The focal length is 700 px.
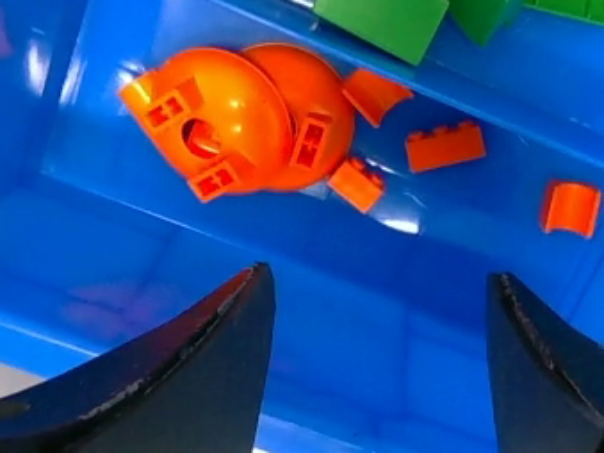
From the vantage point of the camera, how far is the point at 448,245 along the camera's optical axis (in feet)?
0.77

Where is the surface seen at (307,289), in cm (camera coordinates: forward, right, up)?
(23.2, 0.2, -2.1)

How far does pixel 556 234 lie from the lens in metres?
0.23

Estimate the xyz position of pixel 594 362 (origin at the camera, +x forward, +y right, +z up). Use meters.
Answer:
(0.090, 0.039, -0.019)

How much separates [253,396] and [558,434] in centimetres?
7.1

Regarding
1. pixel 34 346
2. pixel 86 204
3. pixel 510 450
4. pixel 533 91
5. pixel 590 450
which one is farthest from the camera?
pixel 86 204

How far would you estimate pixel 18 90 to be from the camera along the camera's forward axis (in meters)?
0.20

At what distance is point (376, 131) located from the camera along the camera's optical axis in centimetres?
22.4

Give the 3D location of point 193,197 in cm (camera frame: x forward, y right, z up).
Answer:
(23.8, -3.5, 1.0)

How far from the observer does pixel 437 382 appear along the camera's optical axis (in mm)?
207

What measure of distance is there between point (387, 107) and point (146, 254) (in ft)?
0.28

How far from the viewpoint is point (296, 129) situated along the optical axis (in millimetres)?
214

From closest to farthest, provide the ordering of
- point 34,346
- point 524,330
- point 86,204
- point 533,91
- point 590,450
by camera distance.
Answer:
point 590,450 < point 524,330 < point 34,346 < point 533,91 < point 86,204

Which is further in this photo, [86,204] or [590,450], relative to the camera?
[86,204]

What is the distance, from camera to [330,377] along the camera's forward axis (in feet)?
0.62

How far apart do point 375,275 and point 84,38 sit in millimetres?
120

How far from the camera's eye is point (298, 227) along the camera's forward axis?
238 millimetres

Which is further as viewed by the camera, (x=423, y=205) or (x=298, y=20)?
(x=423, y=205)

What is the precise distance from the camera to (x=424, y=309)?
243mm

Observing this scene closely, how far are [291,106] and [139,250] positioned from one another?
63 millimetres

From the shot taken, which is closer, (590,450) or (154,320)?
(590,450)

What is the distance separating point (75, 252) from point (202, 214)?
1.85 inches

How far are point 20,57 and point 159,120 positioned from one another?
0.127ft
